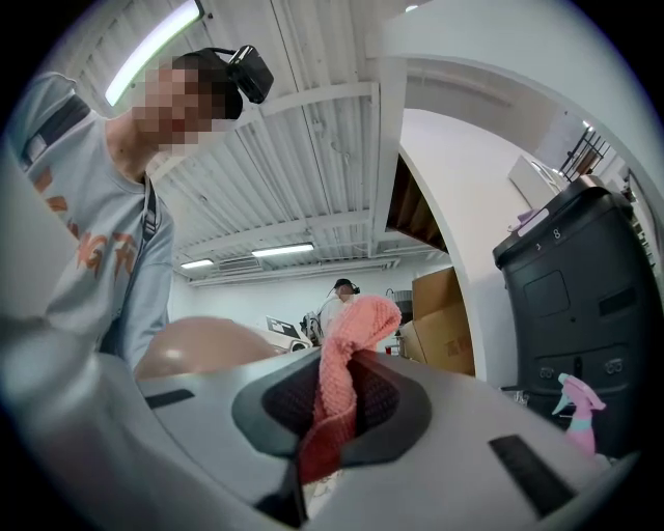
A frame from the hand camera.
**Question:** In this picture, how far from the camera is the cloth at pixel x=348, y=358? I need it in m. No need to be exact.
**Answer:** 0.09 m or so.

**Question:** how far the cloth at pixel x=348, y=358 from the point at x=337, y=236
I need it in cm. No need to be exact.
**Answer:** Approximately 317 cm.

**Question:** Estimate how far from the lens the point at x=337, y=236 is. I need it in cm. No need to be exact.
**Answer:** Somewhere near 317 cm.

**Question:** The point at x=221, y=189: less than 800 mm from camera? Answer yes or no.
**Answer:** no

